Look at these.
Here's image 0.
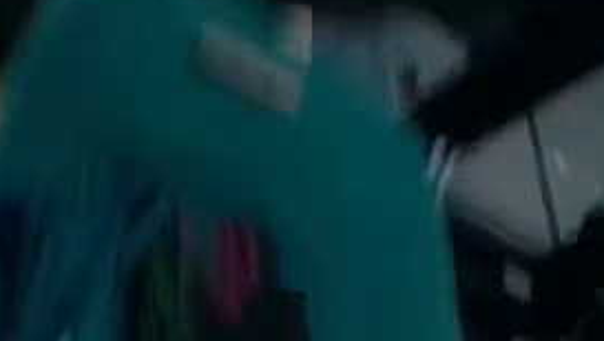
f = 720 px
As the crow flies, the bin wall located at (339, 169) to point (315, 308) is 6.6 cm.
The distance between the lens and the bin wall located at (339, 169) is 34.0 cm.
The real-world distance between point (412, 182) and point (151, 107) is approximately 12.2 cm.
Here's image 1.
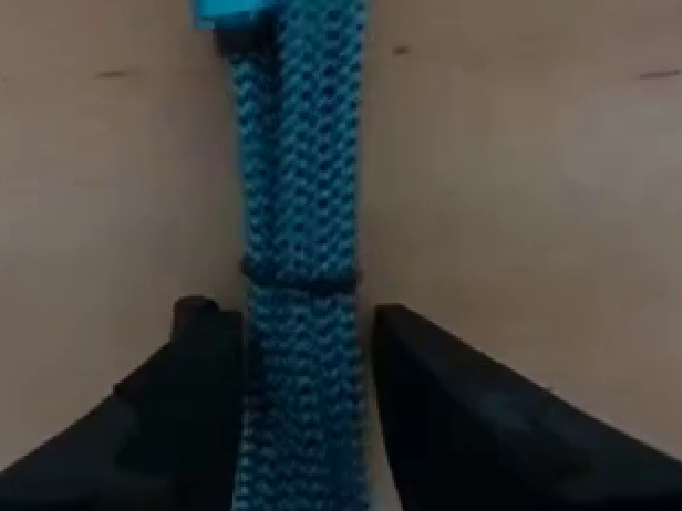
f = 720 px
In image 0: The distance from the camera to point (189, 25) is 30.8 cm.
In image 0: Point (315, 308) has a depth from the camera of 32.9 cm.
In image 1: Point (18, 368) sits 11.0 cm from the camera.
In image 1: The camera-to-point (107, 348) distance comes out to 11.0 cm.
